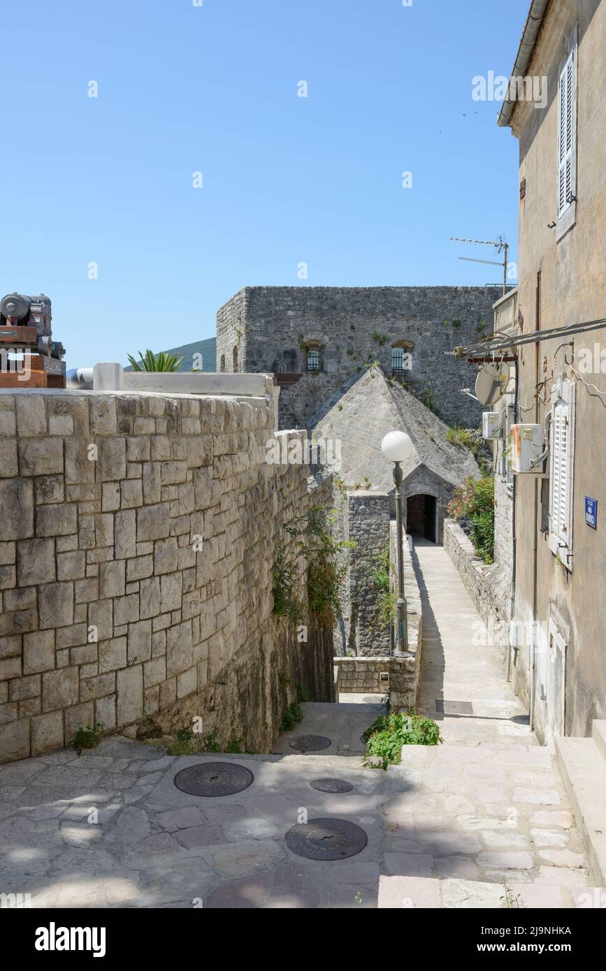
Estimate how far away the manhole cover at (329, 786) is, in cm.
462.9
